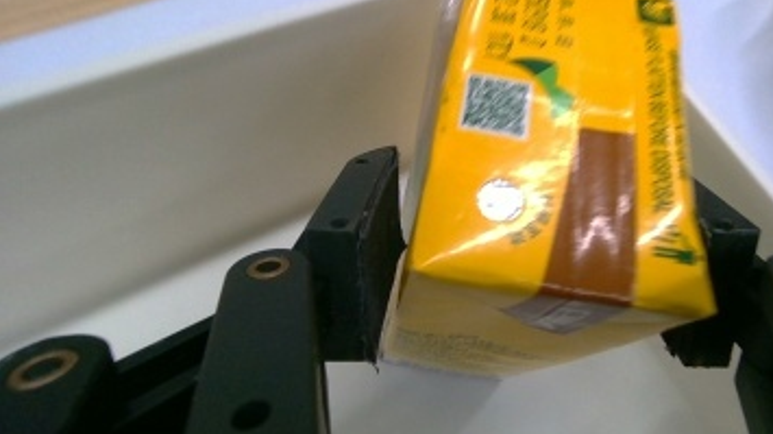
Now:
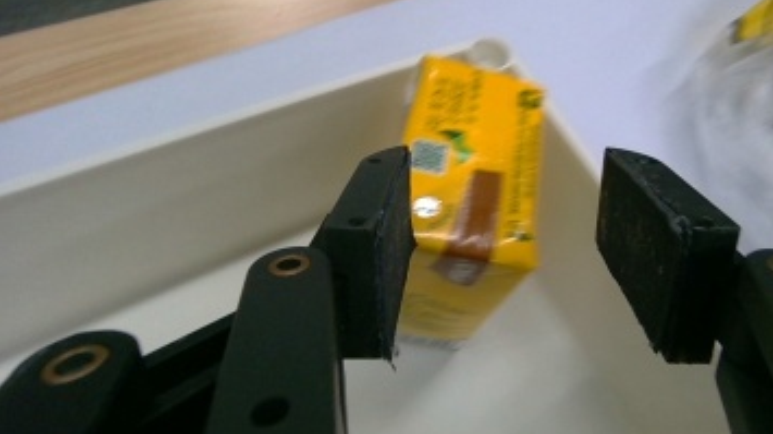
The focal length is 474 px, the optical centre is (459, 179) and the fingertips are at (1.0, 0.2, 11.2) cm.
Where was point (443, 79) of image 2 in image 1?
out of view
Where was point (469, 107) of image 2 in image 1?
[559, 21]
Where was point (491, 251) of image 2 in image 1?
[628, 285]
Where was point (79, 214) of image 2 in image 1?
out of view
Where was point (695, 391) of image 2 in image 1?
out of view
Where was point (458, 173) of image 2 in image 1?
[551, 136]
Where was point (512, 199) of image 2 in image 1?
[654, 184]
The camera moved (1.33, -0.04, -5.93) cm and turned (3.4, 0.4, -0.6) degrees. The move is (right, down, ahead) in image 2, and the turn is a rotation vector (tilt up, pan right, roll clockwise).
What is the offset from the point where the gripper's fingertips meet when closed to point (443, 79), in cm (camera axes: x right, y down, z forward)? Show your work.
Same point in image 1: out of view, so can't triangulate
Depth by eye: about 14.3 cm
Right of the camera = (x - centre x) * depth / focal length = (443 - 459) * 14.3 / 474 = -0.5 cm
Down from the camera = (y - centre y) * depth / focal length = (79 - 179) * 14.3 / 474 = -3.0 cm
Offset = (right, down, depth) - fingertips = (-0.5, -3.0, 14.3) - (1.0, 0.2, 11.2) = (-1.5, -3.2, 3.1) cm
Would the fingertips close on that exact spot? no
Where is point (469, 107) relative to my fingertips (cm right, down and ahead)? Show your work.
Same point in image 1: (559, 21)
Lens distortion: small
Without the rotation = (559, 21) rotated by (-3.4, -0.4, 0.6) degrees = (555, 53)
Shift in x = 555 - 469 = 86 px
Pixels from centre = 555 - 459 = 96 px
Depth = (focal length * move right - pixels from centre * move ahead) / shift = (474 * 1.33 - 96 * (-5.93)) / 86 = (630.42 - (-569.28)) / 86 = 1199.7 / 86 = 14.0 cm
Right of the camera = (x - centre x) * depth / focal length = (469 - 459) * 14.0 / 474 = 0.3 cm
Down from the camera = (y - centre y) * depth / focal length = (107 - 179) * 14.0 / 474 = -2.1 cm
Offset = (right, down, depth) - fingertips = (0.3, -2.1, 14.0) - (1.0, 0.2, 11.2) = (-0.7, -2.3, 2.8) cm
Would the fingertips close on that exact spot? no
